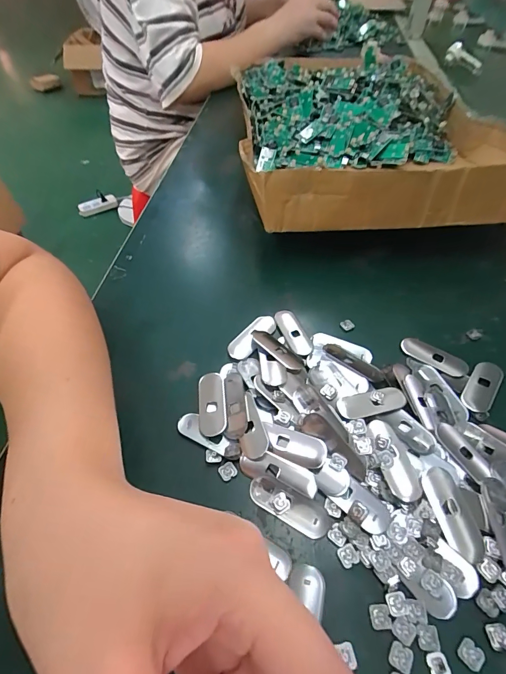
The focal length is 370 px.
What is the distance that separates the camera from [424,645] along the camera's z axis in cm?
17.9

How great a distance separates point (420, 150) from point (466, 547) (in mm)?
456

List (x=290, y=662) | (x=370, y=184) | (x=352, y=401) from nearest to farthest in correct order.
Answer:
(x=290, y=662) → (x=352, y=401) → (x=370, y=184)

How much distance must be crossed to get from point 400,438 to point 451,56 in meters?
0.877

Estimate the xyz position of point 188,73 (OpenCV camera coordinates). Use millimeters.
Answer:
(-106, -434, 603)

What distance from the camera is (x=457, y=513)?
0.684ft

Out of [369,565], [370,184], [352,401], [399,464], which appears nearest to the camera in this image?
[369,565]

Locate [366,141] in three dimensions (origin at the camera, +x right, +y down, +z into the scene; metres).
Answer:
(0.143, -0.247, 0.463)

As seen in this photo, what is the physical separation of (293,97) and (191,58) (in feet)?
0.642

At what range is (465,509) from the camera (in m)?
0.211

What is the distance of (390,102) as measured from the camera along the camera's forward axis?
0.528m

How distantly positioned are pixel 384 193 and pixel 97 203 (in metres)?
1.552

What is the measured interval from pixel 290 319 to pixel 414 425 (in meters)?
0.124

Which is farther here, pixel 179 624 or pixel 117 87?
pixel 117 87

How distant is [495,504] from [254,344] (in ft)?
0.612

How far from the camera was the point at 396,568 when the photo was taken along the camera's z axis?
0.198 m

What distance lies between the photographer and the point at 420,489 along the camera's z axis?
0.712 ft

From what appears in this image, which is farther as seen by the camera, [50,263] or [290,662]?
[50,263]

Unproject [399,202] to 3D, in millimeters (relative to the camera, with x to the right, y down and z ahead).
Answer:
(126, -115, 314)

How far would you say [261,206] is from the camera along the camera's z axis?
0.329 meters

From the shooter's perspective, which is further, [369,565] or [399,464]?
[399,464]

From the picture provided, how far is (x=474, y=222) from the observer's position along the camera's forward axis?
0.331 metres

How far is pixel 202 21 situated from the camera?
0.681m
